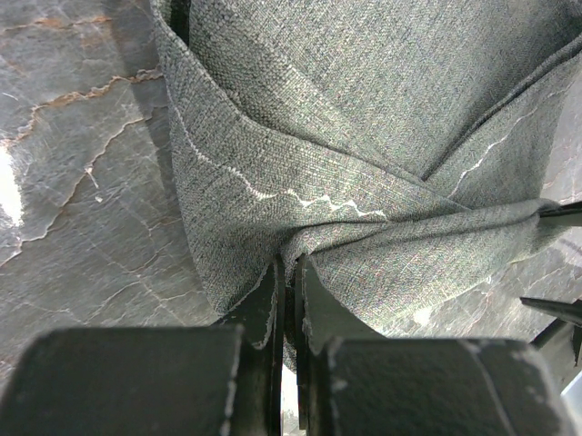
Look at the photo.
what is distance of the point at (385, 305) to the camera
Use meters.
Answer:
0.160
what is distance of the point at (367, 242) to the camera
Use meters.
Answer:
0.164
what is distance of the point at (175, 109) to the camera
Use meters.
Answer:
0.108
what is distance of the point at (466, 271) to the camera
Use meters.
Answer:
0.185
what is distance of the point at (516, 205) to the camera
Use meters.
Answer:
0.215
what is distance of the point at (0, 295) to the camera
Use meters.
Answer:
0.108
